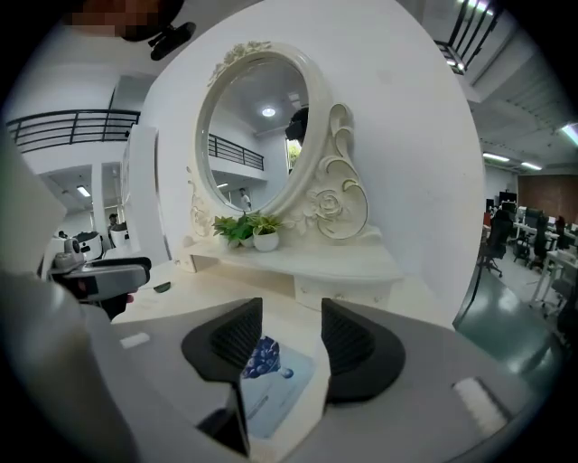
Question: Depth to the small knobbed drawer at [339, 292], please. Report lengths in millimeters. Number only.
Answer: 214

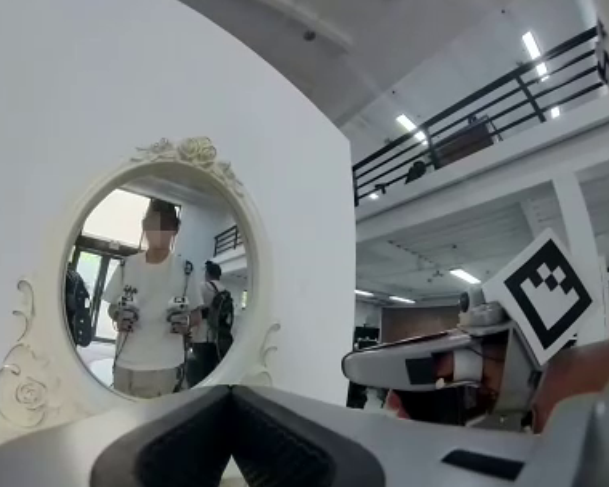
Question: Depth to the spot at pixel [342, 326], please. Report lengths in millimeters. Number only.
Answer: 854

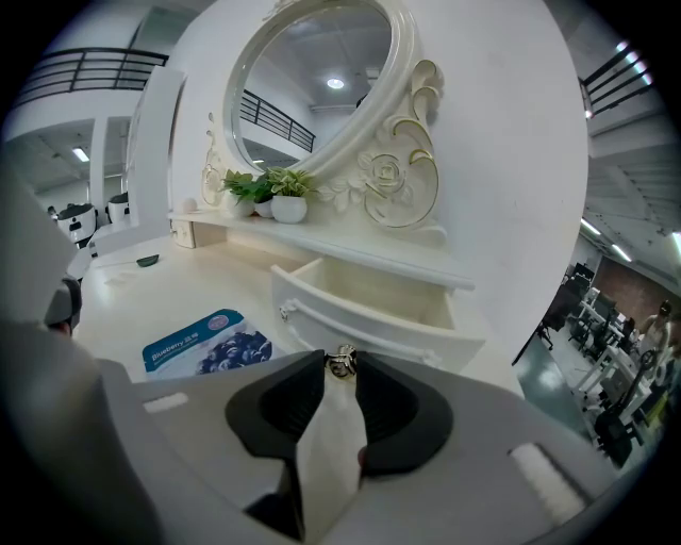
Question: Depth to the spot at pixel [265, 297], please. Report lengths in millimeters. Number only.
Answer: 218

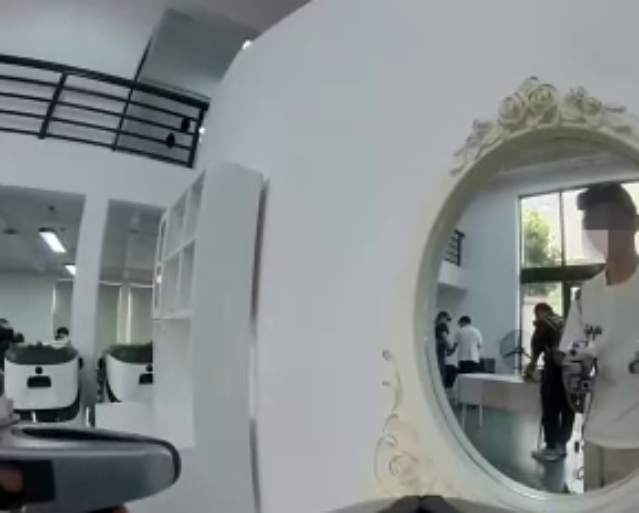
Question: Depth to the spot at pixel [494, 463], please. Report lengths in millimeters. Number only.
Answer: 417

